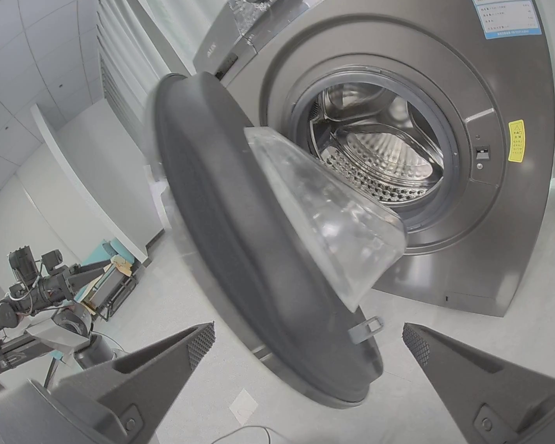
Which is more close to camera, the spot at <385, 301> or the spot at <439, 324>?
spot at <439, 324>
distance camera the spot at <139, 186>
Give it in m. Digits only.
2.898
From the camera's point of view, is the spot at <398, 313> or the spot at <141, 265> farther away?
spot at <141, 265>
